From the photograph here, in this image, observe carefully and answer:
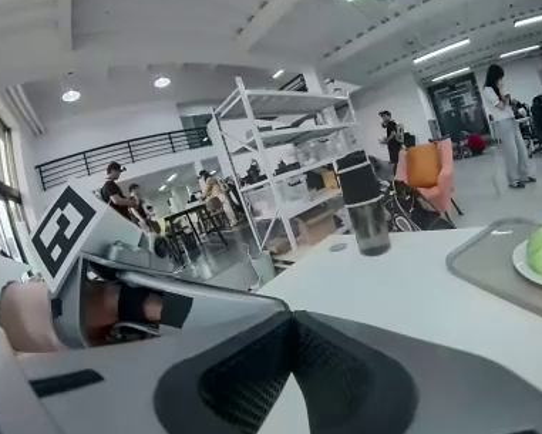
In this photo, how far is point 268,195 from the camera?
2156 millimetres

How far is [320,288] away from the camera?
17.90 inches

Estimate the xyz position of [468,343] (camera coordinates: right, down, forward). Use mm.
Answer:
(237, 162, 180)

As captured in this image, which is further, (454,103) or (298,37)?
(454,103)

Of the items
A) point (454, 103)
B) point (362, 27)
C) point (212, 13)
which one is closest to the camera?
point (212, 13)

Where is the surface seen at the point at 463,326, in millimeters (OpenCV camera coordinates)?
(251, 153, 205)

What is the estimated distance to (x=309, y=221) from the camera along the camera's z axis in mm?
2266

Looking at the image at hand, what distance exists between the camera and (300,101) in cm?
254.3

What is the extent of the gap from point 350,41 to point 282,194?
3.177 m

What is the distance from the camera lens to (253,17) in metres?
1.936

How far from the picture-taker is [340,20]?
89.50 inches

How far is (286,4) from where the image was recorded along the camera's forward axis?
162.4 cm

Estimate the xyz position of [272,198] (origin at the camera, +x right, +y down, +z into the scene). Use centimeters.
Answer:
(1.2, -18.5, 213.5)

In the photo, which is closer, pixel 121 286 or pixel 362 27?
pixel 121 286

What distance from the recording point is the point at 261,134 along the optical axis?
1885 mm

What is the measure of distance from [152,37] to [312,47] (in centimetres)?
248.9

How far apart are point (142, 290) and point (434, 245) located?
53.2cm

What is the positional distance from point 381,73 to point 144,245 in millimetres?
5835

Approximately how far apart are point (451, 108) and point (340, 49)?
12.090ft

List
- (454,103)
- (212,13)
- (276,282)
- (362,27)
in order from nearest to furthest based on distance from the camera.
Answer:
(276,282)
(212,13)
(362,27)
(454,103)

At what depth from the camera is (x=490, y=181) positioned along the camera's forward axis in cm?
228.4

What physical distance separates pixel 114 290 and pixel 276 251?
2.254 metres

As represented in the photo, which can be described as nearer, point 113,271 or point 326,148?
point 113,271
